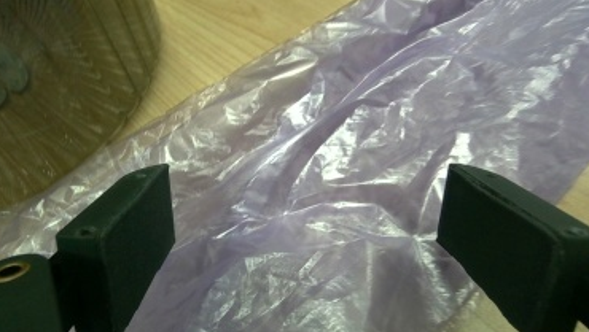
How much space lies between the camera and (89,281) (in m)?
0.060

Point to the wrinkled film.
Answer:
(323, 194)

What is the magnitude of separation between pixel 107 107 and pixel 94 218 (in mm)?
83

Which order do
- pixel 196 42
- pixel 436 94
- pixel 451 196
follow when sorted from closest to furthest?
pixel 451 196, pixel 436 94, pixel 196 42

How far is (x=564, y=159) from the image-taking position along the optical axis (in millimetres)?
124

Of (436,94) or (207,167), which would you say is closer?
(207,167)

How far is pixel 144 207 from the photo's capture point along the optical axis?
7.3 cm

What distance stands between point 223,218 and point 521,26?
155 millimetres

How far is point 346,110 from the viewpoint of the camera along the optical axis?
0.130m

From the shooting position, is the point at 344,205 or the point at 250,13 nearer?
the point at 344,205

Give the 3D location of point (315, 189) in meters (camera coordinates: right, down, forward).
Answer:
(0.007, 0.008, 0.120)

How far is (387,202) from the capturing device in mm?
117

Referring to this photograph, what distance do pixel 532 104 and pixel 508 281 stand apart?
94 mm

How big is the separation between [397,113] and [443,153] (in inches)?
0.89

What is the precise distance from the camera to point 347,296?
0.103 m

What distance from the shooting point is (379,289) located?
103mm

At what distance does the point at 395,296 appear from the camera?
0.336ft

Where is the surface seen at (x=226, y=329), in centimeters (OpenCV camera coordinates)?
(-2.0, 4.7, 9.9)
